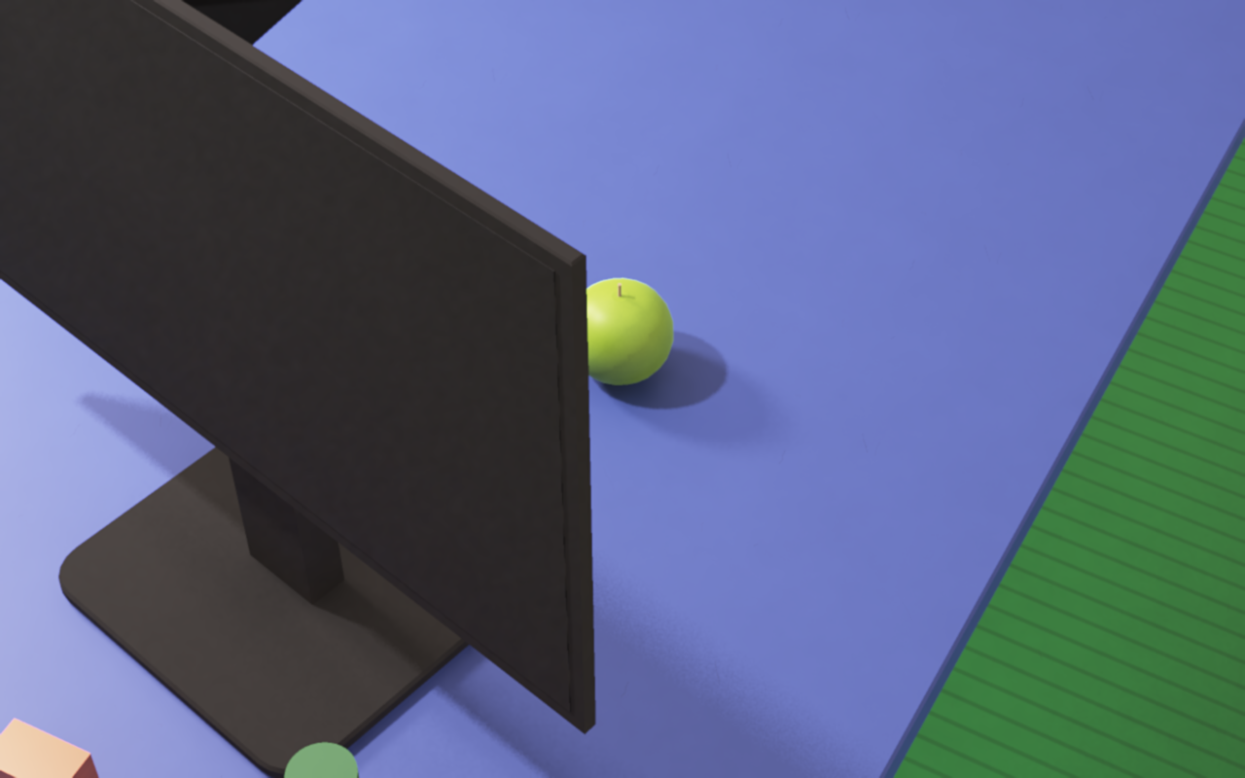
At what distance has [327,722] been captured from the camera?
3.630ft

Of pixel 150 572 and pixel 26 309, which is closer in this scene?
pixel 150 572

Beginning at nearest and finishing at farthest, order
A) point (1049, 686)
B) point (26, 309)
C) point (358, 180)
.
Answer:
1. point (358, 180)
2. point (26, 309)
3. point (1049, 686)

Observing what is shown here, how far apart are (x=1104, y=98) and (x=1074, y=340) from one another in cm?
25.8

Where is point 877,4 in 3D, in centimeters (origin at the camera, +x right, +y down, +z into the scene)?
(19.9, -30.0, 156.9)

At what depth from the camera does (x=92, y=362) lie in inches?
51.47

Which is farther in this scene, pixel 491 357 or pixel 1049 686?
pixel 1049 686

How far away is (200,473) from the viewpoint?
48.40 inches

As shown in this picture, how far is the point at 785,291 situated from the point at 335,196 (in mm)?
560

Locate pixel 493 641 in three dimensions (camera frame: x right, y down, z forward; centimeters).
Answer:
(-6.3, 12.4, 98.5)

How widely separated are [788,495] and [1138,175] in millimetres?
398

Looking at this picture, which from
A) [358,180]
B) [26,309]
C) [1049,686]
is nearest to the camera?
[358,180]

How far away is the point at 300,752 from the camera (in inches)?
32.87

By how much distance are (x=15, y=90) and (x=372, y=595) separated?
349 mm

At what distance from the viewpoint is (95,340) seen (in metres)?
1.135

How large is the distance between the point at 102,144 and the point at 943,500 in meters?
0.547

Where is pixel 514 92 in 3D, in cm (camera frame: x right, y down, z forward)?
(-8.1, -22.0, 149.6)

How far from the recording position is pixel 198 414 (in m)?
1.089

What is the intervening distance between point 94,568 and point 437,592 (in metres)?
0.282

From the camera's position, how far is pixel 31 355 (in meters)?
1.312

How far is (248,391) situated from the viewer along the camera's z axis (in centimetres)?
102.3

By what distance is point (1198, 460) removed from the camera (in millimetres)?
2407
